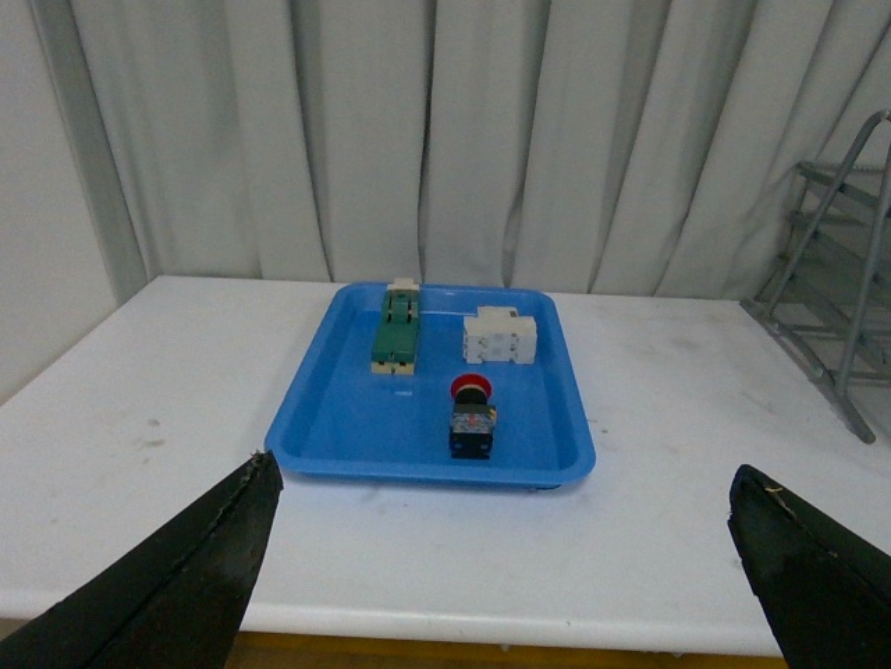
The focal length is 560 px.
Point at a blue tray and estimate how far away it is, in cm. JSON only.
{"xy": [327, 420], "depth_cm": 51.9}
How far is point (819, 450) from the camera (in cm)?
51.1
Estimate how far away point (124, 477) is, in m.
0.450
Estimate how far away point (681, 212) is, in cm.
69.0
